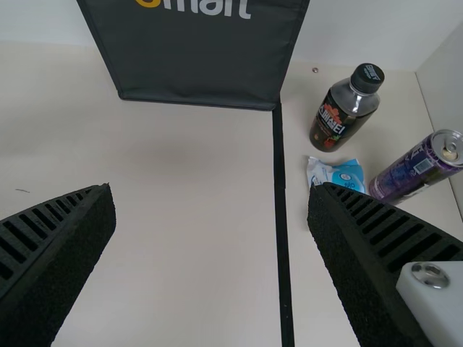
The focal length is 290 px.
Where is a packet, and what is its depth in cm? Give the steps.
Pixel: (336, 174)
Edges: (307, 173), (364, 176)
Size in the image = sqrt((364 - 307)^2 + (176 - 173)^2) = 57 px
True size: about 8.7 cm
Depth = focal length * true size / size in the image = 290 * 8.7 / 57 = 44.3 cm
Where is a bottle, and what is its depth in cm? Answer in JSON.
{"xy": [340, 116], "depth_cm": 41.9}
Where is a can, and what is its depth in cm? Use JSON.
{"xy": [416, 170], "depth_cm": 38.1}
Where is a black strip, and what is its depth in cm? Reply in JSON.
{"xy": [281, 217], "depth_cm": 45.1}
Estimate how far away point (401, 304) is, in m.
0.060
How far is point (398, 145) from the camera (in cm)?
52.8
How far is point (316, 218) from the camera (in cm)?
10.6
